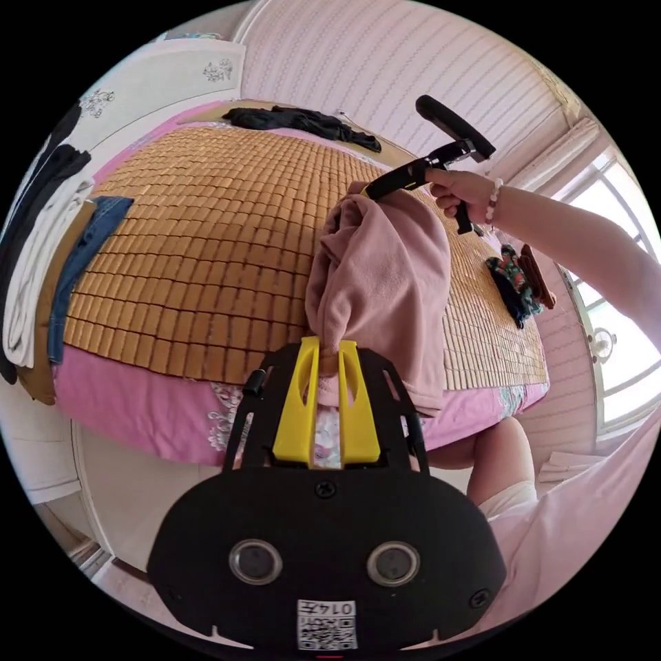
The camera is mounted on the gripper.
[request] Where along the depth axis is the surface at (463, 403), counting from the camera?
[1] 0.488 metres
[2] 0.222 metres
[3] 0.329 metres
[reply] [3]
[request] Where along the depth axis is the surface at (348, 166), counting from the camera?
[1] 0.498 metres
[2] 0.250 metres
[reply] [1]
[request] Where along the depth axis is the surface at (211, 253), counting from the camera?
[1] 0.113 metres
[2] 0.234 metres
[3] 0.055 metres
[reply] [2]
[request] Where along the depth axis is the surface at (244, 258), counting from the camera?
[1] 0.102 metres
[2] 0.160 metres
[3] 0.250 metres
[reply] [3]
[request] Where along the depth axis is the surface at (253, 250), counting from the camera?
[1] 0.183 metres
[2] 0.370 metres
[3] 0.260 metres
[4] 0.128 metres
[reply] [3]
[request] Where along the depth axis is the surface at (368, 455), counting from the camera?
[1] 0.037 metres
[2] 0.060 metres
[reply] [2]
